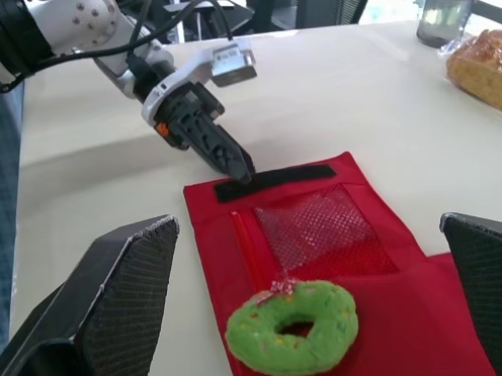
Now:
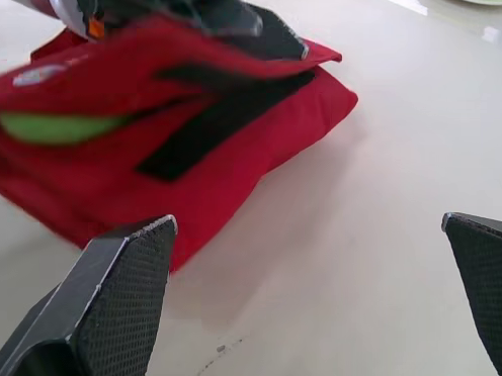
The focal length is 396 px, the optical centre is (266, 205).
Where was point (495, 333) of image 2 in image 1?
on the gripper
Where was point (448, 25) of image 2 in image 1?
out of view
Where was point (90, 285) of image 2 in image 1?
on the gripper
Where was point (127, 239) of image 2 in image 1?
on the gripper
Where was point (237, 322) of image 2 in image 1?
out of view
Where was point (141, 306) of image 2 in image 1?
on the gripper
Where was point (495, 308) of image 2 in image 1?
on the gripper
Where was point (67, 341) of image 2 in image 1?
on the gripper
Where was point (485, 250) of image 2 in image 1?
on the gripper
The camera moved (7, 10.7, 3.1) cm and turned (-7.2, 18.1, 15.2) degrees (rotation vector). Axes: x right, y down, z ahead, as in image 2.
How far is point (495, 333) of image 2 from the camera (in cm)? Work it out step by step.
Same point in image 1: it moves with the camera, so can't triangulate
Estimated depth ≈ 8.1 cm
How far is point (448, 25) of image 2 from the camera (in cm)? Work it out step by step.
Same point in image 1: out of view, so can't triangulate
Estimated depth ≈ 41.1 cm
